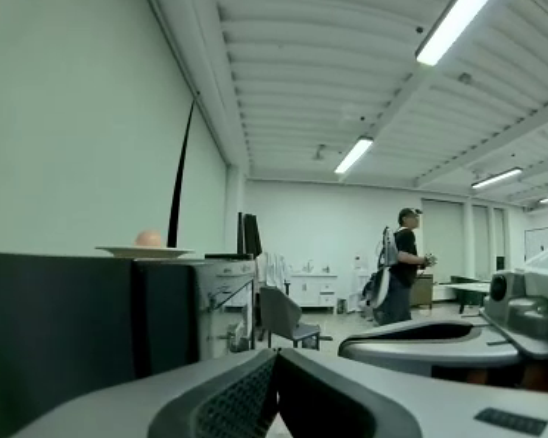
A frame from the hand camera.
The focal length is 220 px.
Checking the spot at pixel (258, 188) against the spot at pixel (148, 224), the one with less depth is the spot at pixel (148, 224).
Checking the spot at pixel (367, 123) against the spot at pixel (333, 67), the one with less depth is the spot at pixel (333, 67).
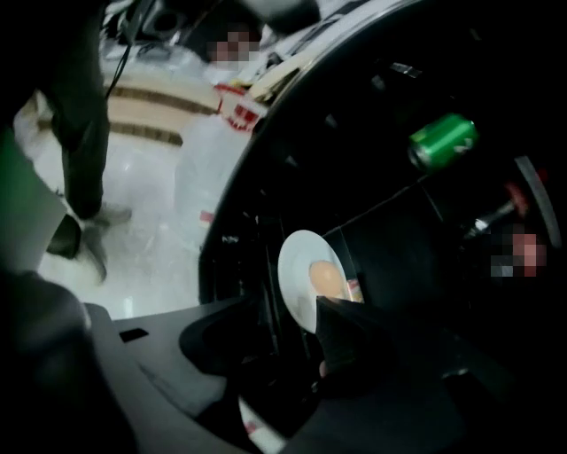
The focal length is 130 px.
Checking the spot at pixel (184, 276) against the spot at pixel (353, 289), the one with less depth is the spot at pixel (353, 289).
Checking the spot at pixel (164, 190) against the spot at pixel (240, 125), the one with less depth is the spot at pixel (240, 125).
